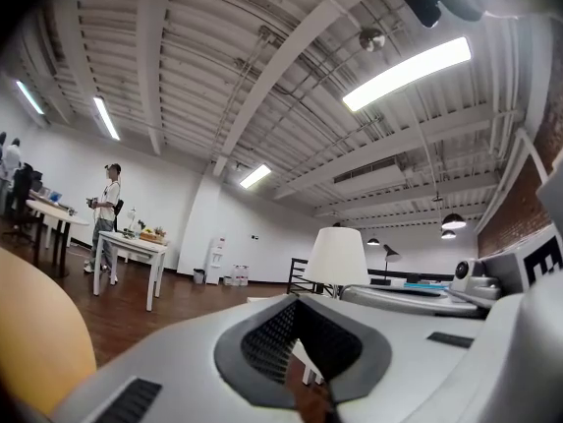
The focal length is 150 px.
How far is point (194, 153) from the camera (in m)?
2.995
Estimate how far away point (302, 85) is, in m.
1.375
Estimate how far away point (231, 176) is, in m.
3.637
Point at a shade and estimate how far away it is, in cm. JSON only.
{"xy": [337, 256], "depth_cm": 40.7}
